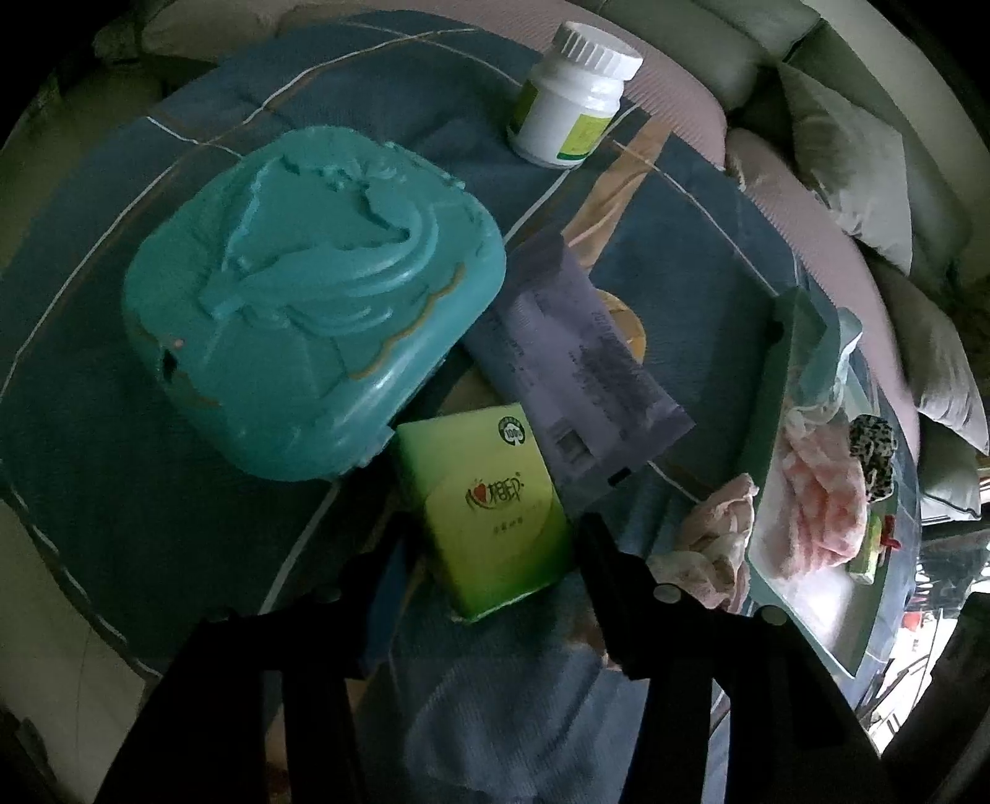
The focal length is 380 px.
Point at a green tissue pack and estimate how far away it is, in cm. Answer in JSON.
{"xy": [476, 475], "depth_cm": 11.5}
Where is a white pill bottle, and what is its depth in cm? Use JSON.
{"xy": [541, 129], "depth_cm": 17.5}
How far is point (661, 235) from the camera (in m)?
0.210
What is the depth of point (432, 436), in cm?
11.6
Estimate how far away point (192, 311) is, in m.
0.054
